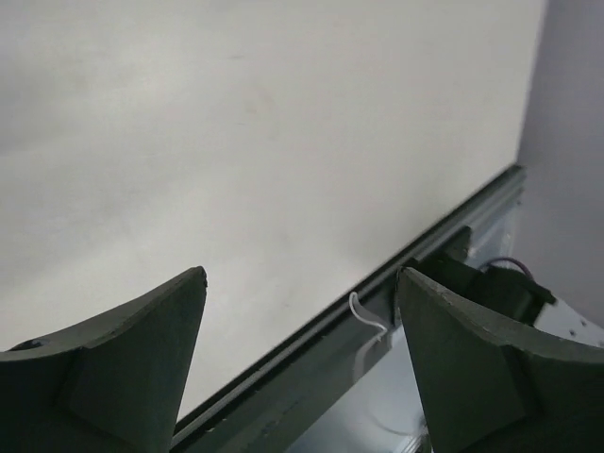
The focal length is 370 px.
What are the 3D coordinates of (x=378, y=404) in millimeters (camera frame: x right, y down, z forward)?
(122, 282, 605)

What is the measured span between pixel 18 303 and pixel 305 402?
33.1 cm

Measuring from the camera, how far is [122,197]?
22.5 centimetres

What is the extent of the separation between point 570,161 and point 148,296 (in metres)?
0.735

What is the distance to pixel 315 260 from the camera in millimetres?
371

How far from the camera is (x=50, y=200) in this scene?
0.200 meters

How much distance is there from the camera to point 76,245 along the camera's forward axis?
0.713 feet

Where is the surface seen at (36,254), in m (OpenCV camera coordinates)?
(-0.150, 0.012, 0.205)

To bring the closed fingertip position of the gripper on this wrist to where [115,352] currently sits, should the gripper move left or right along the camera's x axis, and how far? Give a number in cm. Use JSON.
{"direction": "left", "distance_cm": 3.9}

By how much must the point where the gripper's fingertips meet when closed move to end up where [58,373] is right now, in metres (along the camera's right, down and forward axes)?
(-0.040, 0.006, -0.088)

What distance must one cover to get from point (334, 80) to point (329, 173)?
7.9cm

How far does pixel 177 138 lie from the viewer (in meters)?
0.235

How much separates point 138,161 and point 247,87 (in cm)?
9.0

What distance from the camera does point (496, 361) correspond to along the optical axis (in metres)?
0.073

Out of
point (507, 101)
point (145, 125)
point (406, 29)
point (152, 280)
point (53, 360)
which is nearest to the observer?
point (53, 360)

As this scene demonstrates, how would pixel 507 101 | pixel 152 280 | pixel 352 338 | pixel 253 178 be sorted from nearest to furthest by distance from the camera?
1. pixel 152 280
2. pixel 253 178
3. pixel 352 338
4. pixel 507 101

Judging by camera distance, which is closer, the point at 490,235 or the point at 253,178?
the point at 253,178

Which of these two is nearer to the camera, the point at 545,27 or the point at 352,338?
the point at 352,338

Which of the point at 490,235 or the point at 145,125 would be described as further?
the point at 490,235

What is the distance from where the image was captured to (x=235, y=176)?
0.274m

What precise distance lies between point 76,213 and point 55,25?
9.6cm

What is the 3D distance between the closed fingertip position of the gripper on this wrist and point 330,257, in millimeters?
238

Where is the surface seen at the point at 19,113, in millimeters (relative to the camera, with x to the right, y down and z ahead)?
(-139, -58, 179)

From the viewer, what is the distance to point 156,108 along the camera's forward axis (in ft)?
0.723

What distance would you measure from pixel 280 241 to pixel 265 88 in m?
0.128

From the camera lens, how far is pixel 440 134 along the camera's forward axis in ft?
1.462

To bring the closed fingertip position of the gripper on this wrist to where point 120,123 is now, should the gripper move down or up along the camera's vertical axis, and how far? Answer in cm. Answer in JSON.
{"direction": "up", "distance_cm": 8.0}
